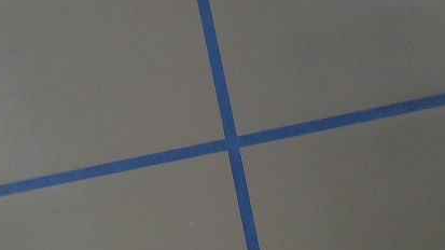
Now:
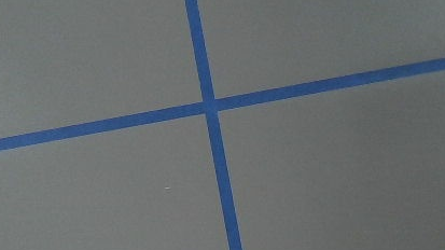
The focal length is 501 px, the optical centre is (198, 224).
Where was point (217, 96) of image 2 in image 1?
[239, 133]
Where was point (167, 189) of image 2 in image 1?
[192, 225]
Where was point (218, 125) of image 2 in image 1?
[240, 160]
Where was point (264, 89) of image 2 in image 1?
[286, 125]
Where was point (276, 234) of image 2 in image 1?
out of view
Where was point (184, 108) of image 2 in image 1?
[207, 145]
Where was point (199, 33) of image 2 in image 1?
[221, 72]
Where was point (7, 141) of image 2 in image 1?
[36, 182]
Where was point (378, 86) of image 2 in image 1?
[400, 119]
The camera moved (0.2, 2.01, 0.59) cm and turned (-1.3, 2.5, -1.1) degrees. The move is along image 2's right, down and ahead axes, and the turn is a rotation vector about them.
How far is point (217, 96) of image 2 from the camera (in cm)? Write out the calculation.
Same point in image 1: (239, 133)
Lens distortion: small
With the camera's turn undone = (239, 133) rotated by (1.3, -2.5, 1.1) degrees = (219, 122)
Disparity in y = 122 - 96 = 26 px
Pixels from centre = 122 - 224 = -102 px
Depth = (focal length * move down - pixels from centre * move ahead) / disparity = (501 * 2.01 - (-102) * 0.59) / 26 = (1007.01 - (-60.18)) / 26 = 1067.19 / 26 = 41.0 cm
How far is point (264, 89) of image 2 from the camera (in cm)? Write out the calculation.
Same point in image 1: (286, 125)
Lens distortion: small
With the camera's turn undone = (286, 125) rotated by (1.3, -2.5, 1.1) degrees = (266, 115)
Disparity in y = 115 - 89 = 26 px
Pixels from centre = 115 - 224 = -109 px
Depth = (focal length * move down - pixels from centre * move ahead) / disparity = (501 * 2.01 - (-109) * 0.59) / 26 = (1007.01 - (-64.31)) / 26 = 1071.32 / 26 = 41.2 cm
